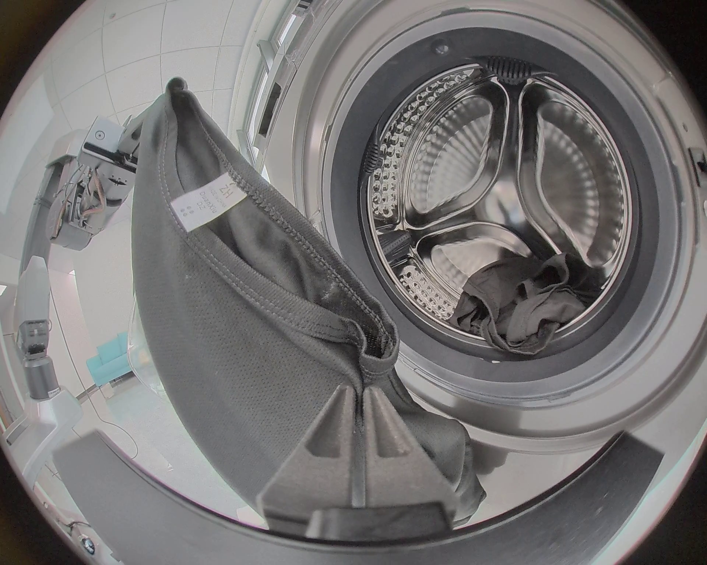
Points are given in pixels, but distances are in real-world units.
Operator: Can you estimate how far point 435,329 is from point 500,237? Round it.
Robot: 24 cm.
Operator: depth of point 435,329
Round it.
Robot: 24 cm.
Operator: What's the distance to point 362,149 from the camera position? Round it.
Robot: 20 cm.
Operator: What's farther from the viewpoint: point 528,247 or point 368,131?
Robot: Point 528,247.
